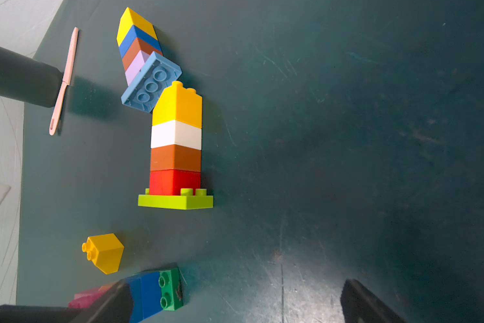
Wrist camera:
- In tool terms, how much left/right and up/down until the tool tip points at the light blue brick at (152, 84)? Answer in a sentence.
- Before approaching the light blue brick at (152, 84), the arm must first move 3 in left and 2 in up.
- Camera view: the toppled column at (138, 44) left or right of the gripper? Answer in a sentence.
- Relative to the end effector, the toppled column at (138, 44) falls on the left.
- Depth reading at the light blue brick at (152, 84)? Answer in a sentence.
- The estimated depth of the light blue brick at (152, 84) from the camera is 9 in.
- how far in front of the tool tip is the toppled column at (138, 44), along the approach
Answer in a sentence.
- The gripper's remaining advance to be level with the toppled column at (138, 44) is 8 in.
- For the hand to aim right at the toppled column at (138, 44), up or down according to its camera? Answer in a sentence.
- In the gripper's camera frame, the direction toward the toppled column at (138, 44) is up.
